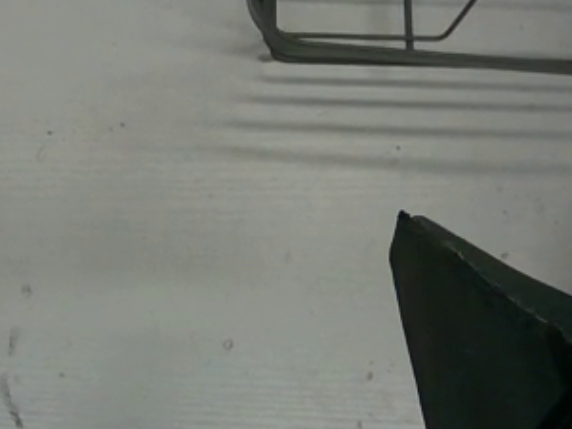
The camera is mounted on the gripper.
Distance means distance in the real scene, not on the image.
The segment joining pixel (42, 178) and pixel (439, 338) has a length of 24.0 centimeters.
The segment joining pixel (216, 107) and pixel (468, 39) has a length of 12.7 centimeters.
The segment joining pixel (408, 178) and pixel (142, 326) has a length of 14.0 centimeters.
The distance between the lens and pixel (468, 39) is 36.4 centimeters.
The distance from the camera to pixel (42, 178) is 32.8 centimeters.
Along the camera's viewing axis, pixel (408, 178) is 35.5 centimeters out.
